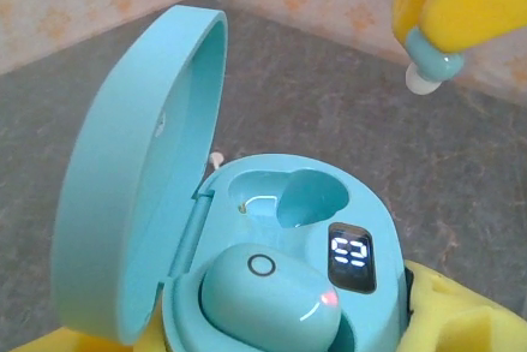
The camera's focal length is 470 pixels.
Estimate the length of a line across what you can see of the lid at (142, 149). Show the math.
Real size ≈ 4.9 cm
Endpoints: (82, 330), (190, 7)
Size in the image = √((190 − 82)² + (330 − 7)²) = 341 px
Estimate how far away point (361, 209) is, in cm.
9.4
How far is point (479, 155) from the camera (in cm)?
60.3
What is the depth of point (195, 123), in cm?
9.6
